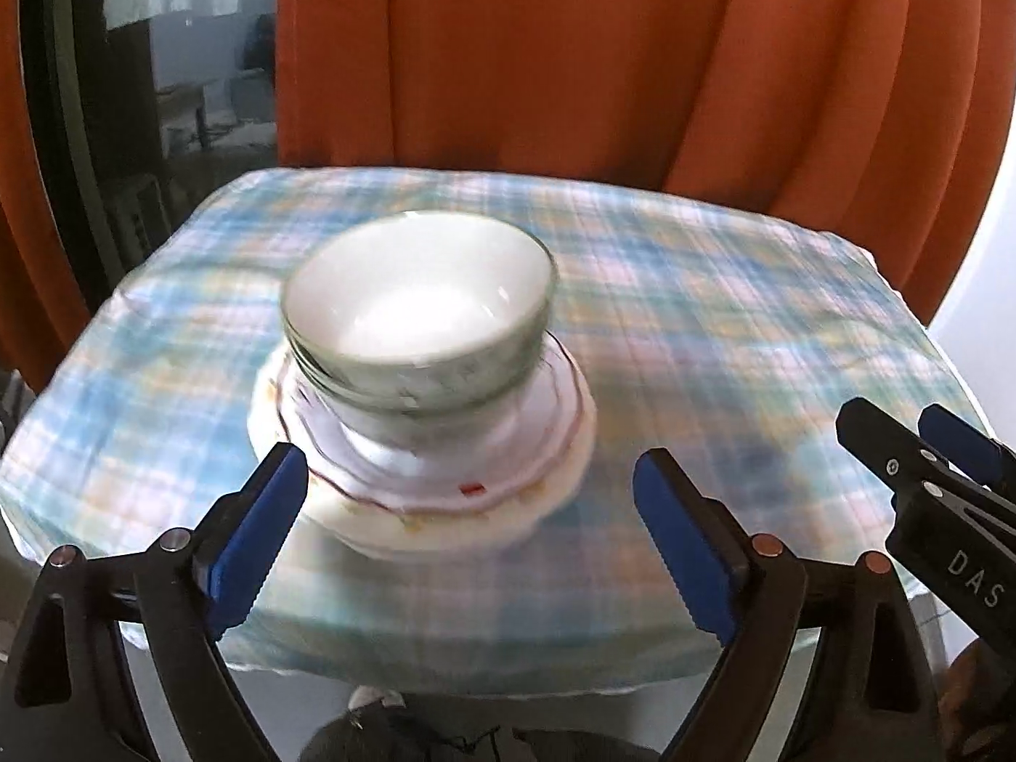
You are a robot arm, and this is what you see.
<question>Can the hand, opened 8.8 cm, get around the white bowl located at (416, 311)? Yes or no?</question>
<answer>no</answer>
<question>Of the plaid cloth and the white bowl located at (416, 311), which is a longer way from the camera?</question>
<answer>That's the plaid cloth.</answer>
